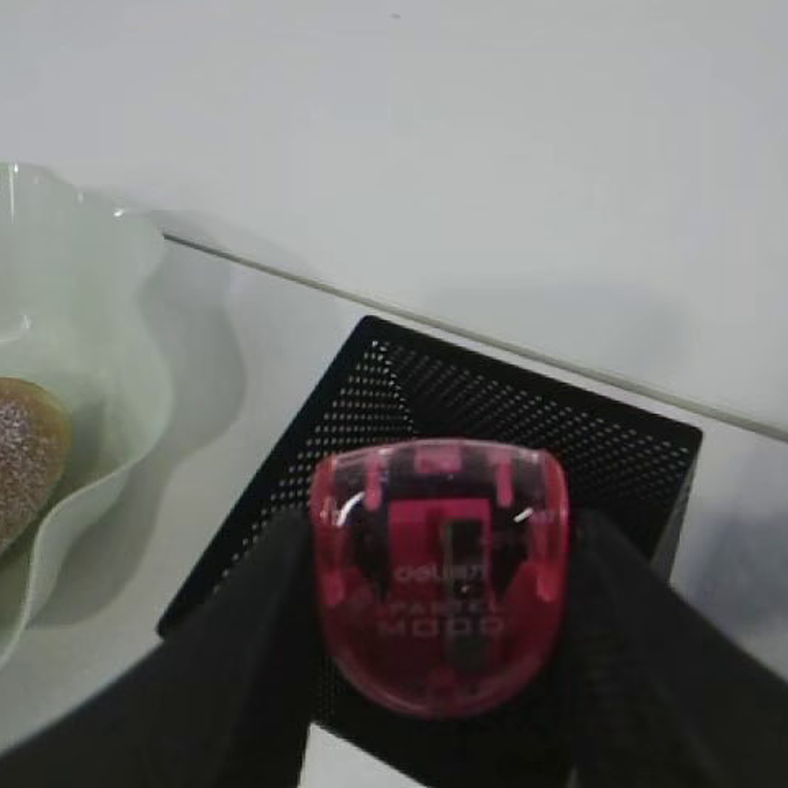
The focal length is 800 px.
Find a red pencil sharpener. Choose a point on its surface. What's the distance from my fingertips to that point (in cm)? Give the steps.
Where the fingertips would meet: pixel (435, 531), depth ≈ 12.1 cm
Red pencil sharpener: pixel (442, 534), depth ≈ 11.2 cm
Ahead = object depth - fingertip depth = 11.2 - 12.1 = -0.9 cm
Right of the fingertips ≈ 0.1 cm
Down from the fingertips ≈ -0.2 cm
Straight-line distance = √(ahead² + right² + down²) = √((-0.9)² + 0.1² + (-0.2)²) = 0.9 cm
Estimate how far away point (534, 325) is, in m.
0.292
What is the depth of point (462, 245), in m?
0.319
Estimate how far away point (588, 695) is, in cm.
9.8
